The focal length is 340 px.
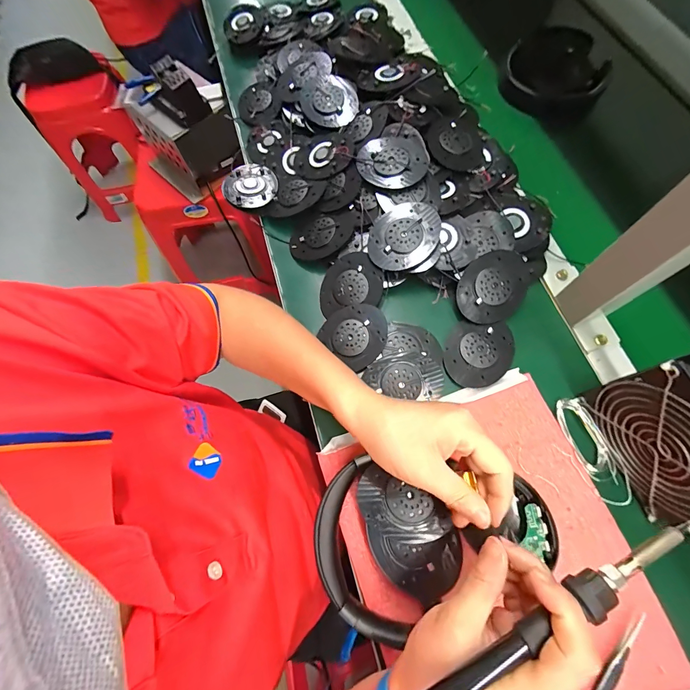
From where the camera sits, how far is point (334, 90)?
17.07 inches

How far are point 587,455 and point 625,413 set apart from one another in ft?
0.19

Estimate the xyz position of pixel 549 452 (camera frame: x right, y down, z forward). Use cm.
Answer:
(19.6, 10.3, 32.2)

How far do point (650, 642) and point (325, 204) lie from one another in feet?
1.68

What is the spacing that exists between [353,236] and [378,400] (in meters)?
0.23

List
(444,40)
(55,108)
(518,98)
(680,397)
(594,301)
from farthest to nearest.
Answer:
(55,108) → (444,40) → (518,98) → (594,301) → (680,397)

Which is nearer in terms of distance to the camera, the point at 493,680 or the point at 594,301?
the point at 493,680

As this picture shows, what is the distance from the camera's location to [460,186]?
40.3 centimetres

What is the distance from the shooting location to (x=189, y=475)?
24.9 cm

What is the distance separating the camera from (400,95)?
42.7 centimetres

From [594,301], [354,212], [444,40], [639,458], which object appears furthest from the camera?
[444,40]

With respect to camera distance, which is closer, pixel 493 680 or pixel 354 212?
pixel 493 680

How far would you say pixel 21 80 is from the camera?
997mm

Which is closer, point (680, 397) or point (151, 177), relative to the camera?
point (680, 397)

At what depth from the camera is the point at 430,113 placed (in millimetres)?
431

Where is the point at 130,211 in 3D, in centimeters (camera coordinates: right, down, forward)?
(-83.9, -52.4, 131.6)

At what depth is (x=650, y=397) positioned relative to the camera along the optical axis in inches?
10.30

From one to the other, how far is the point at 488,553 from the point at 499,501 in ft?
0.11

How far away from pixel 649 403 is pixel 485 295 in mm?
167

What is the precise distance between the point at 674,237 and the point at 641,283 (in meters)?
0.05

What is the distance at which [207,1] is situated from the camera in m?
0.65

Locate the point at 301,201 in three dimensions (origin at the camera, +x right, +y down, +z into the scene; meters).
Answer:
(-0.055, -0.179, 0.420)

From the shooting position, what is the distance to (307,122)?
0.45 m
